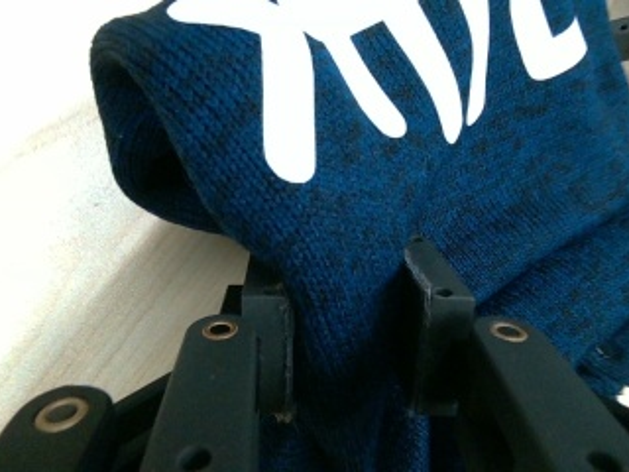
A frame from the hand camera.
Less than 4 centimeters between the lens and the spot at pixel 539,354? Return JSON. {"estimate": false}
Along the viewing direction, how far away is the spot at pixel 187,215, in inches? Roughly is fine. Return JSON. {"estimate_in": 4}
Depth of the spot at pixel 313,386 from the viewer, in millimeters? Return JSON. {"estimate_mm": 84}
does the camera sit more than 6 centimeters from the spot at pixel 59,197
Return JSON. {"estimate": true}
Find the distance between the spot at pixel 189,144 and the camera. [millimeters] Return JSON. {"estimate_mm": 72}
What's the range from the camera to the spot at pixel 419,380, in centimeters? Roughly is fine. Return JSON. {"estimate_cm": 8}
